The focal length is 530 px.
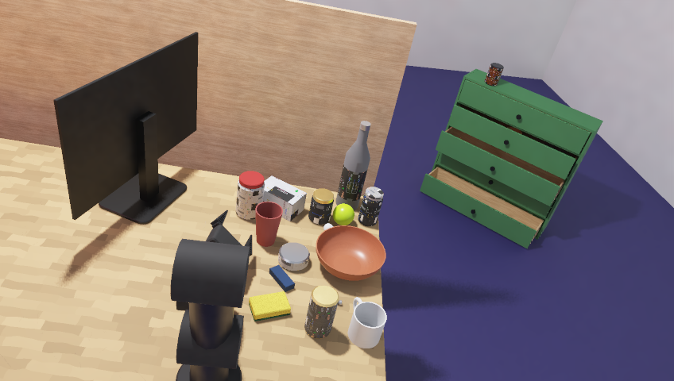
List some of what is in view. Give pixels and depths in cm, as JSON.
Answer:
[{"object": "bottle", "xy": [354, 169], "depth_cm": 159.5}, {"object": "can", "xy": [293, 256], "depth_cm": 142.8}, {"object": "monitor", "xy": [129, 132], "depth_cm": 138.5}]

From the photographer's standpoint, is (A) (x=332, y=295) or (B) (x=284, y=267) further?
(B) (x=284, y=267)

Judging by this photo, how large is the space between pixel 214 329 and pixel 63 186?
2.926 feet

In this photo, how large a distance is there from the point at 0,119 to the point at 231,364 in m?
1.439

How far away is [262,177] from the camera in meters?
1.530

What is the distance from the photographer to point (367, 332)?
1233 millimetres

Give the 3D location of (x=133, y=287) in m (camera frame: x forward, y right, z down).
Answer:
(1.295, -0.501, 0.239)

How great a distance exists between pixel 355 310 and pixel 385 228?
170.4 centimetres

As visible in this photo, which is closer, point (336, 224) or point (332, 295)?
point (332, 295)

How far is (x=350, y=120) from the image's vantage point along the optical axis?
1.815 meters

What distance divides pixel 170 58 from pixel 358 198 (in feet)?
2.281

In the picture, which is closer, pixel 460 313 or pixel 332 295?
pixel 332 295

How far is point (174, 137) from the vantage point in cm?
160.9

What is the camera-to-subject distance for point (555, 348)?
2473 millimetres

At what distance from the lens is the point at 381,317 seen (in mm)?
1284

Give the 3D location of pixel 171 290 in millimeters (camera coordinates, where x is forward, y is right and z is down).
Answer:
(824, -259, 157)

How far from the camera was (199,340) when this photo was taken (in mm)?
960

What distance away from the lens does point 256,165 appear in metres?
1.938
